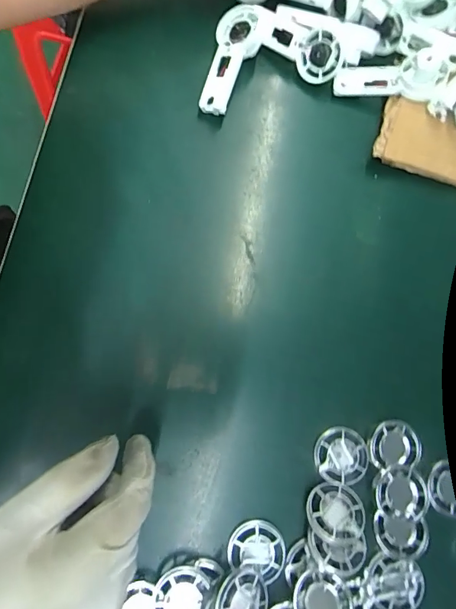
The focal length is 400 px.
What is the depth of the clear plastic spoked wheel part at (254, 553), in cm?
27.3
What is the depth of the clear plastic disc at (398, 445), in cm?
29.3
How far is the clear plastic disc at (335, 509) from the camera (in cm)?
27.7
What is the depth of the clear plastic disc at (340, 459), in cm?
29.3
